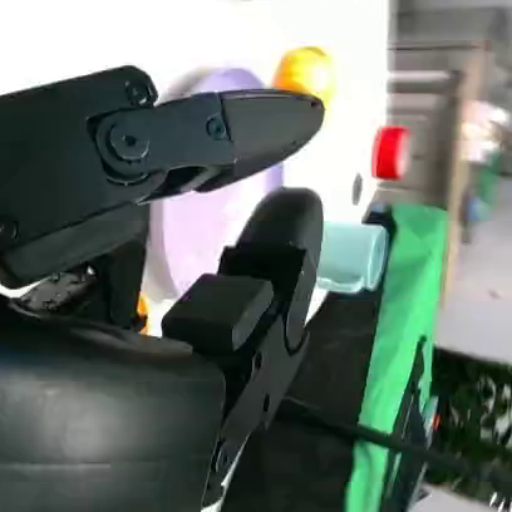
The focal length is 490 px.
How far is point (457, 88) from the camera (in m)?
1.711
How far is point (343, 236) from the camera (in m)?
0.587
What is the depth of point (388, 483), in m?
0.988
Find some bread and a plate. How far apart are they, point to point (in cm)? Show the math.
Bread: at (304, 70), depth ~ 45.9 cm
Plate: at (193, 242), depth ~ 39.2 cm
Gap in the image plane ~ 19.1 cm
Depth gap = 45.9 - 39.2 = 6.7 cm
Total distance = sqrt(gap in the image plane**2 + depth gap**2) = sqrt(19.1**2 + 6.7**2) = 20.2 cm
